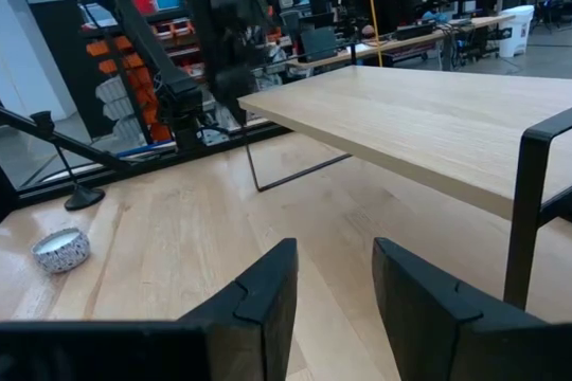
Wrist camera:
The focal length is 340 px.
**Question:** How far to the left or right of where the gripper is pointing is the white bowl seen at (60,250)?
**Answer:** Close to 30.8 centimeters to the left.

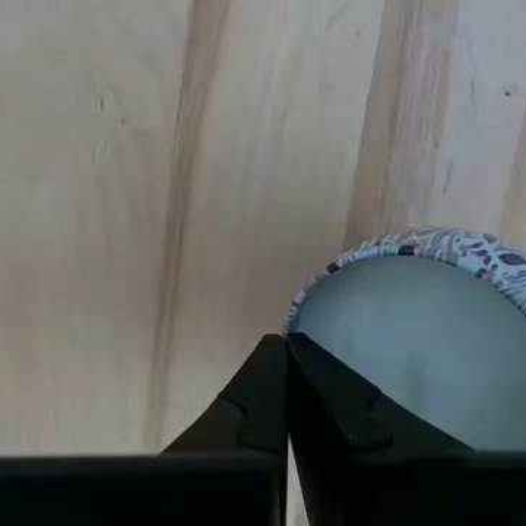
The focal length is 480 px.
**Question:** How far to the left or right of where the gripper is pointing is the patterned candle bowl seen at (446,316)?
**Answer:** Close to 3.8 centimeters to the right.

